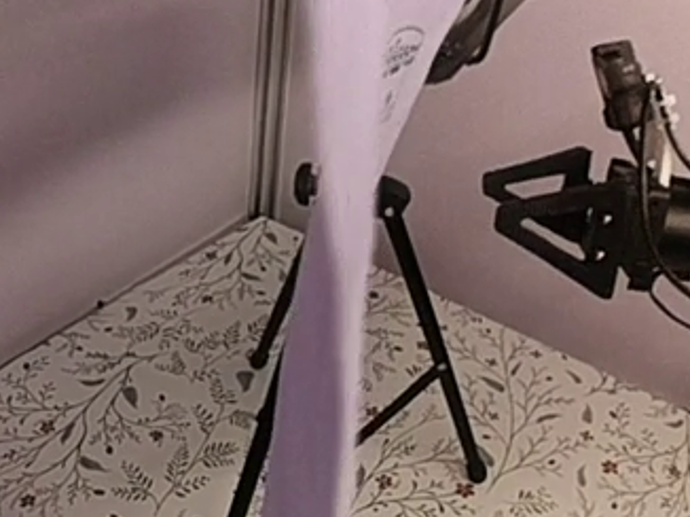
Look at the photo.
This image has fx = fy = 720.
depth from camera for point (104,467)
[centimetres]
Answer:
60.5cm
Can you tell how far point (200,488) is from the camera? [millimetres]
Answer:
603mm
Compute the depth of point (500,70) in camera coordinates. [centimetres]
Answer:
78.8cm
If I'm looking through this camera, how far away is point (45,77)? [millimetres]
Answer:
629mm
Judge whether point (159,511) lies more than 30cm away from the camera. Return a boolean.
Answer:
true
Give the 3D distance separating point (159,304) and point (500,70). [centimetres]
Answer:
47.3cm
